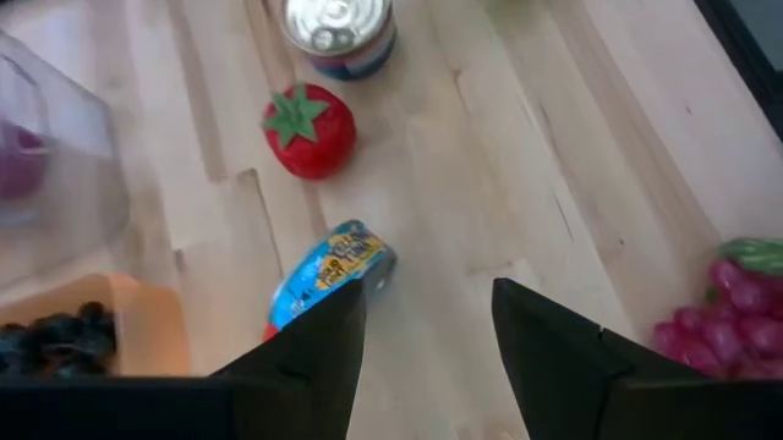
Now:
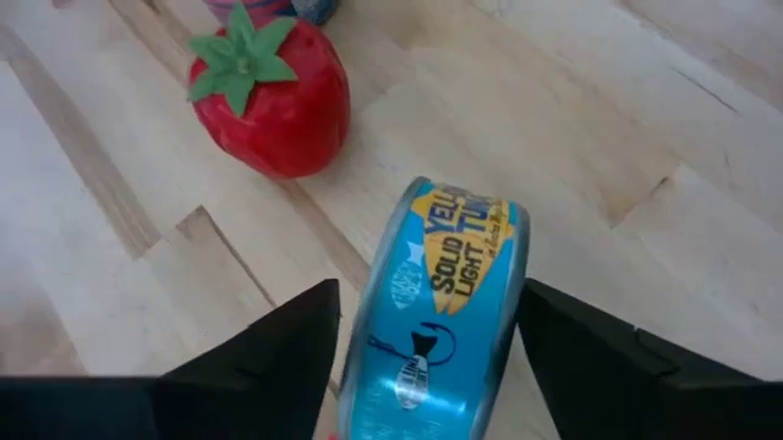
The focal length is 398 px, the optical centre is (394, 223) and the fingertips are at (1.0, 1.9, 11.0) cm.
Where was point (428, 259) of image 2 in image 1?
[322, 266]
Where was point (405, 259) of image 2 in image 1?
[313, 262]
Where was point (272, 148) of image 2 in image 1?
[295, 168]
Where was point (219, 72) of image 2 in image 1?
[280, 117]
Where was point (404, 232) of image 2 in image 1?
[318, 250]
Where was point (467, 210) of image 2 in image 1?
[352, 250]
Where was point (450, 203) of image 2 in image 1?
[347, 243]
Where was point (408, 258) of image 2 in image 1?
[314, 262]
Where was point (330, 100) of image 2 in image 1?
[334, 153]
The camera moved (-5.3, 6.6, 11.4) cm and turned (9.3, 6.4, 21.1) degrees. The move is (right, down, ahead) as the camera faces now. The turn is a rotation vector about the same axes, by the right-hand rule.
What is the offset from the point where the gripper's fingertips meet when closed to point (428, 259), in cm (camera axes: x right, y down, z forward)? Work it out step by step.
In image 1: (322, 266)
Lens distortion: small
Corrected for the turn = (322, 266) rotated by (-9.3, -6.4, -21.1) degrees = (306, 367)
Parallax in x = 306 − 428 = -122 px
Pixels from centre = 306 − 394 = -88 px
Depth = (focal length × move right − pixels from centre × move ahead) ÷ parallax = (398 × (-5.3) − (-88) × 11.4) ÷ (-122) = (-2109.4 − (-1003.2)) ÷ (-122) = -1106.2 ÷ (-122) = 9.1 cm
Right of the camera = (x − centre x) × depth ÷ focal length = (428 − 394) × 9.1 ÷ 398 = 0.8 cm
Down from the camera = (y − centre y) × depth ÷ focal length = (259 − 223) × 9.1 ÷ 398 = 0.8 cm
Offset = (right, down, depth) − fingertips = (0.8, 0.8, 9.1) − (1.0, 1.9, 11.0) = (-0.2, -1.1, -1.9) cm
Between the fingers? maybe
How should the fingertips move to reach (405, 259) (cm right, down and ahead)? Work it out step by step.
In image 1: (313, 262)
Lens distortion: small
Corrected for the turn = (313, 262) rotated by (-9.3, -6.4, -21.1) degrees = (296, 367)
Parallax in x = 296 − 405 = -109 px
Pixels from centre = 296 − 394 = -98 px
Depth = (focal length × move right − pixels from centre × move ahead) ÷ parallax = (398 × (-5.3) − (-98) × 11.4) ÷ (-109) = (-2109.4 − (-1117.2)) ÷ (-109) = -992.2 ÷ (-109) = 9.1 cm
Right of the camera = (x − centre x) × depth ÷ focal length = (405 − 394) × 9.1 ÷ 398 = 0.3 cm
Down from the camera = (y − centre y) × depth ÷ focal length = (259 − 223) × 9.1 ÷ 398 = 0.8 cm
Offset = (right, down, depth) − fingertips = (0.3, 0.8, 9.1) − (1.0, 1.9, 11.0) = (-0.7, -1.1, -1.9) cm
Between the fingers? maybe
